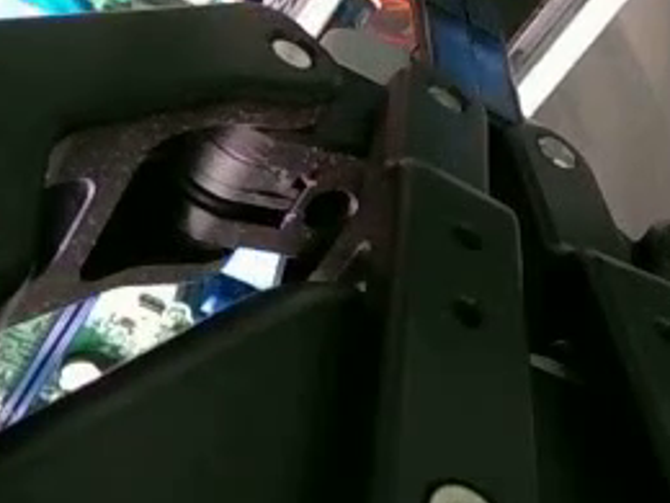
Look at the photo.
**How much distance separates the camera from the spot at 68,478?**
Roughly 6.7 cm.

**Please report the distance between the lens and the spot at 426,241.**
9.1 cm or so.

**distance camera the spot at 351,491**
About 7.1 cm from the camera.

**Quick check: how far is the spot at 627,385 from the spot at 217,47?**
It's about 5.2 cm.

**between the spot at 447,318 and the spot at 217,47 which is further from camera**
I think the spot at 217,47.

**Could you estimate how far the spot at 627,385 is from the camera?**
Somewhere near 8.9 cm.

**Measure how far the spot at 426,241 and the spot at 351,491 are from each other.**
About 2.7 cm apart.

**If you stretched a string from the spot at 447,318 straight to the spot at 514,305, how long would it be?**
Approximately 0.9 cm.

